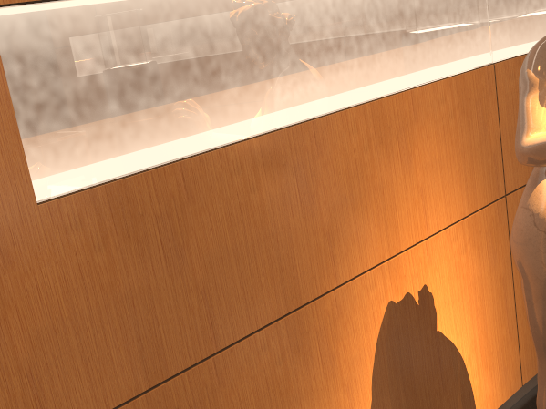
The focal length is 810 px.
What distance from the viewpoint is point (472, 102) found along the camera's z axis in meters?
2.94

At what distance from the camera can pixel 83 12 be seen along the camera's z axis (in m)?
1.78

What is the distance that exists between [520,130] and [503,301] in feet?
3.80

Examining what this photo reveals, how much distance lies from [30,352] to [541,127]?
56.2 inches

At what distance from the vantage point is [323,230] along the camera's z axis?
93.7 inches

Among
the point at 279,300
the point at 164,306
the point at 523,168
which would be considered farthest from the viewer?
the point at 523,168

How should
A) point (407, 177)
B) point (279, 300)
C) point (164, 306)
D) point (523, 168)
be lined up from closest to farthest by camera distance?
point (164, 306), point (279, 300), point (407, 177), point (523, 168)

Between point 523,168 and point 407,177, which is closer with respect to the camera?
point 407,177

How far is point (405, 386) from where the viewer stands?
8.92ft

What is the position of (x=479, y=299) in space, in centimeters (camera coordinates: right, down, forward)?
(79, 36, 305)

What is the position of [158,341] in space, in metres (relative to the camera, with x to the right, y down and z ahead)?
(-0.28, 0.33, 1.96)

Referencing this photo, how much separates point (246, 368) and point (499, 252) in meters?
1.39

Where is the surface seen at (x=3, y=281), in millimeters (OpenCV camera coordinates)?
(-553, 159, 1666)

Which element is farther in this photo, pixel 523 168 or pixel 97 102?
pixel 523 168

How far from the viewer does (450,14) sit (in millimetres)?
2822

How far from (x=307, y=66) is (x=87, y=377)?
1.06 m

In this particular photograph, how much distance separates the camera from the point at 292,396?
7.59ft

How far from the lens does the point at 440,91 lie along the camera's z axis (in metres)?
2.79

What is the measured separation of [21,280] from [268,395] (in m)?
0.84

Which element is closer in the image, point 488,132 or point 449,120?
point 449,120

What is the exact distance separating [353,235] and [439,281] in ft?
1.74

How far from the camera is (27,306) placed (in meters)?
1.71

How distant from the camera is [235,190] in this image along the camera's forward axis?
2120 mm
